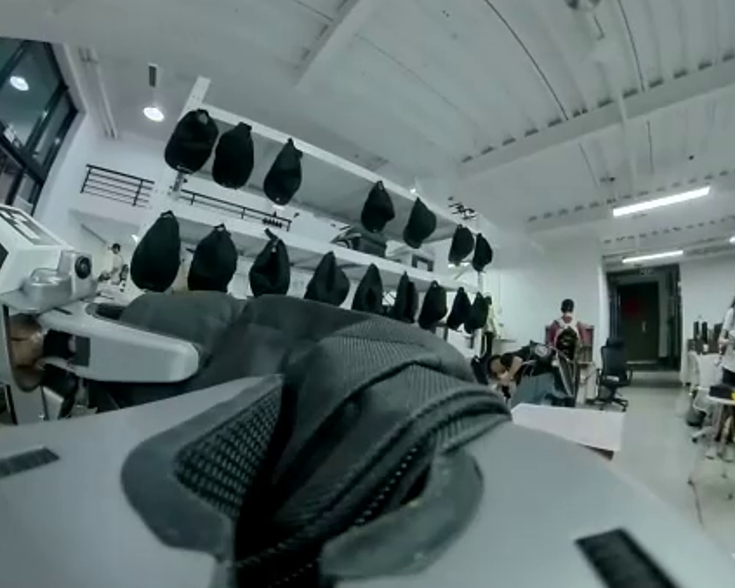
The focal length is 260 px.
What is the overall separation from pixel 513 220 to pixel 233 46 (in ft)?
13.834

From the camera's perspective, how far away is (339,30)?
40.93 inches

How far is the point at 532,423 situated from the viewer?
1407 millimetres

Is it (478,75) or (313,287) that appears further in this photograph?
(478,75)

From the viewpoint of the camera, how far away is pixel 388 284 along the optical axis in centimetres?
152.9

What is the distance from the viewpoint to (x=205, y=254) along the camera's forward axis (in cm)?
69.6

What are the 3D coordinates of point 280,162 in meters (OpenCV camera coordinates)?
(-0.312, -0.486, 0.851)

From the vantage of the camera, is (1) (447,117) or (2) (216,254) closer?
(2) (216,254)

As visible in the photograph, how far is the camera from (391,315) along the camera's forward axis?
1.292 metres

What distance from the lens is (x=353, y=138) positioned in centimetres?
237.0

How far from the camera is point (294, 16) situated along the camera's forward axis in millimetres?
1048

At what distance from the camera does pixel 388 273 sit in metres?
1.320

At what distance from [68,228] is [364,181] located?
6.692m

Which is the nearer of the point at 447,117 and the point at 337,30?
the point at 337,30

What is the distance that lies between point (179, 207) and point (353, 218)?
1262mm

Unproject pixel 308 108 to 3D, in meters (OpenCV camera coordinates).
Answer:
(-0.474, -1.649, 1.931)

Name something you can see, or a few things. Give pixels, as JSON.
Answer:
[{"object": "mesh-padded shoulder strap", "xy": [351, 446]}]

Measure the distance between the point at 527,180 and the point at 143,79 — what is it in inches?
252.65
